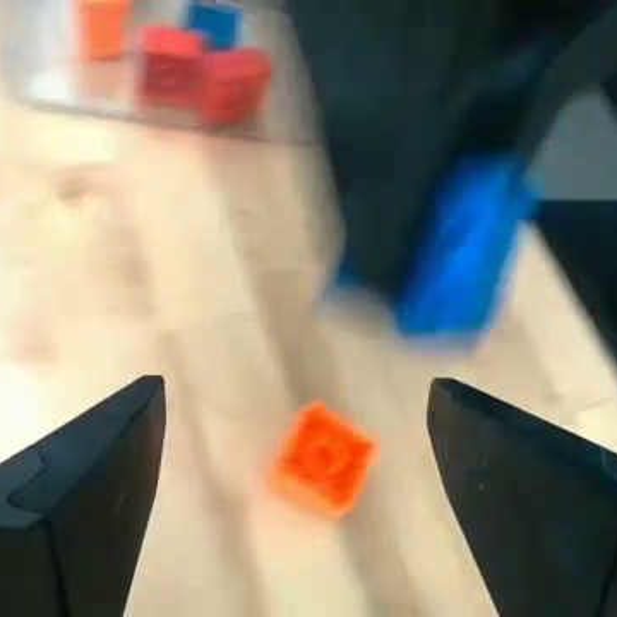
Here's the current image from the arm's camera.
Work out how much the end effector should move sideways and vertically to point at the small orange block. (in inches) right: 0.8 in, down: 2.8 in
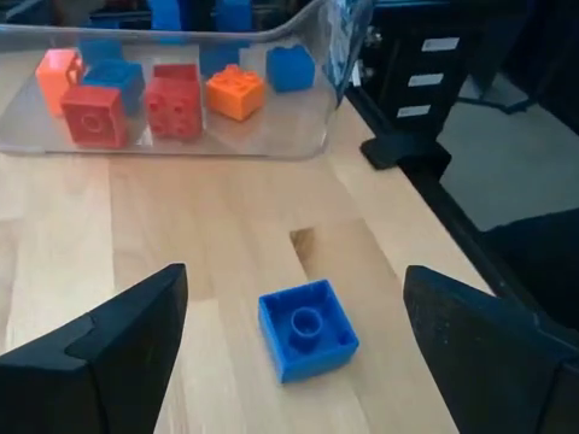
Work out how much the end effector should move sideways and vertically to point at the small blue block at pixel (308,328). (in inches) right: 0.4 in, down: 1.7 in
